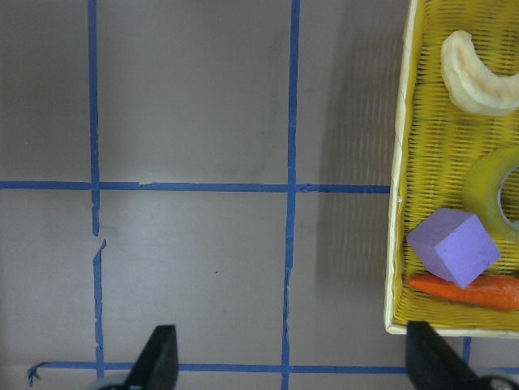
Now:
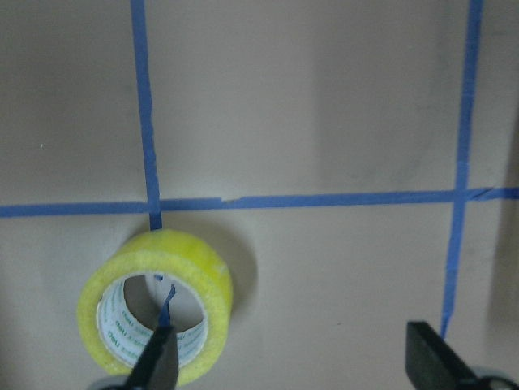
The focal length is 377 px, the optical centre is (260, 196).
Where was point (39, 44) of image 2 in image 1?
[31, 81]
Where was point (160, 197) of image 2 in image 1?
[100, 180]
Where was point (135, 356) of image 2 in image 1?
[73, 281]
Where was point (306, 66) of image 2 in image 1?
[194, 103]
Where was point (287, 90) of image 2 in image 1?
[182, 117]
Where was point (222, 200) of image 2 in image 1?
[140, 184]
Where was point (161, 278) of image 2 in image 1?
[97, 234]
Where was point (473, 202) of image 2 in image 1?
[300, 193]
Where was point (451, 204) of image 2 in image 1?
[286, 193]
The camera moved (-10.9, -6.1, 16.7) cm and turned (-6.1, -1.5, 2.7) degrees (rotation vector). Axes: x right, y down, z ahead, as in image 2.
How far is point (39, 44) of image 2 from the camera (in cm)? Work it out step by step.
Same point in image 1: (31, 81)
Lens distortion: small
With the camera's turn undone = (31, 81) rotated by (6.1, 1.5, -2.7) degrees = (30, 49)
Parallax in x = 30 − 39 = -9 px, too small to triangulate
Estimated depth ≈ 27.9 cm
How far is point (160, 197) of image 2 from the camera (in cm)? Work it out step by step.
Same point in image 1: (100, 180)
Lens distortion: small
With the camera's turn undone = (100, 180) rotated by (6.1, 1.5, -2.7) degrees = (109, 147)
Parallax in x = 109 − 160 = -51 px
Pixels from centre = 109 − 260 = -151 px
Depth = (focal length × move right − pixels from centre × move ahead) ÷ parallax = (377 × (-10.9) − (-151) × 16.7) ÷ (-51) = (-4109.3 − (-2521.7)) ÷ (-51) = -1587.6 ÷ (-51) = 31.1 cm
